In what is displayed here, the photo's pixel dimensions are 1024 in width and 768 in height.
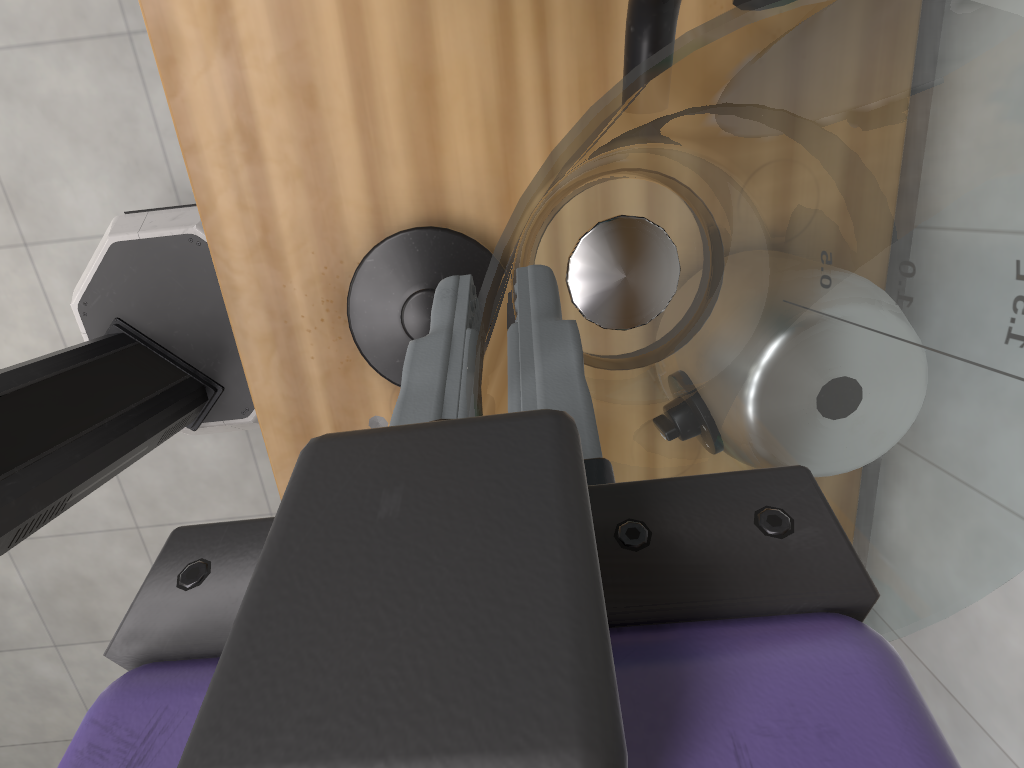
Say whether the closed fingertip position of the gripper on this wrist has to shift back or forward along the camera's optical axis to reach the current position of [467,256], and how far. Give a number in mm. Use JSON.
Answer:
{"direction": "forward", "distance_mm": 277}

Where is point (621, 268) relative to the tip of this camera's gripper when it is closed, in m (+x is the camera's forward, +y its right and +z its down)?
(0.108, 0.059, -0.037)

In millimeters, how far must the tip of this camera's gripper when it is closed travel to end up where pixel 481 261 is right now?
291

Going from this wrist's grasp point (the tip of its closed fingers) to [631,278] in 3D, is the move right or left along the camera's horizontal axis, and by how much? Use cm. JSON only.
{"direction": "right", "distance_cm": 6.4}

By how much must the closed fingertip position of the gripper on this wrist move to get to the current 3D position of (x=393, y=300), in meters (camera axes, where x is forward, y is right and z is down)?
(0.287, -0.098, -0.049)

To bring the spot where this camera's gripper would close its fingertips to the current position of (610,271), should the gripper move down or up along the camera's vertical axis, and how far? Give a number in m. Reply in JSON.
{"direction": "up", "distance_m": 0.035}

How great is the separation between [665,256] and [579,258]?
0.044m

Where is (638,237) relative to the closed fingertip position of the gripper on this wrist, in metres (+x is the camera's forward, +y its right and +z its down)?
(0.106, 0.067, -0.052)

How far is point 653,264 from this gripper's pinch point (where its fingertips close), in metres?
0.139

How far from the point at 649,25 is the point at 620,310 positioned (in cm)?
12.8

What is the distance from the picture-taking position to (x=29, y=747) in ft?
5.891

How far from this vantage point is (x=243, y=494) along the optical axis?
1490 mm

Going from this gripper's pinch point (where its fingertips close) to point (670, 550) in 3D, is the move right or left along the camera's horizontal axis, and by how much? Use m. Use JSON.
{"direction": "right", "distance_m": 0.023}

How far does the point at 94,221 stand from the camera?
1.245m

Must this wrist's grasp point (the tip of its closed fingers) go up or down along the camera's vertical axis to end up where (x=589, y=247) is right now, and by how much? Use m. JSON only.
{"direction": "up", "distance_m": 0.047}

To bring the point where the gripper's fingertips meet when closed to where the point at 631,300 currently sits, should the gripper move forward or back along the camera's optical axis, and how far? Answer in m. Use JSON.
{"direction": "forward", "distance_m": 0.115}

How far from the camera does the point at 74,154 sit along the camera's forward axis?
1197 mm

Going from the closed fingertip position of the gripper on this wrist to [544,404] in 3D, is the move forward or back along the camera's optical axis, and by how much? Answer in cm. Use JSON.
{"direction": "back", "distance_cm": 5.5}

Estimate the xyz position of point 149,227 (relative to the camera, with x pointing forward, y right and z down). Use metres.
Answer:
(1.030, -0.716, -0.309)
